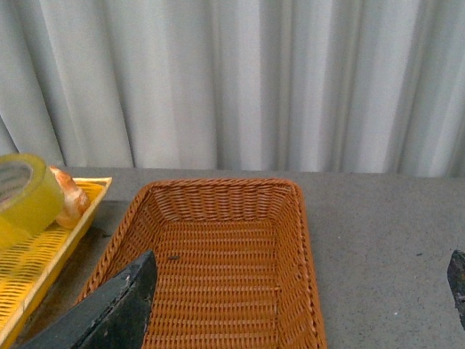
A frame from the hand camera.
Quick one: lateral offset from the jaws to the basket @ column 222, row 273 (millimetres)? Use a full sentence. For the fingers to line up with the basket @ column 222, row 273, the hand should shift 66 mm left.
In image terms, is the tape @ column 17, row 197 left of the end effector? Yes.
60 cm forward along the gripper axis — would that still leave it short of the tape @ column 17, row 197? No.
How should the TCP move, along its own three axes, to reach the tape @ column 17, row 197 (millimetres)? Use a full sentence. The gripper should go 285 mm left, 142 mm down and 251 mm forward.
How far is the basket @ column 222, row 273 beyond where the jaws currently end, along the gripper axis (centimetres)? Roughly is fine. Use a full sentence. Looking down the gripper's axis, the fingertips are behind the basket @ column 222, row 273 by 27 cm.
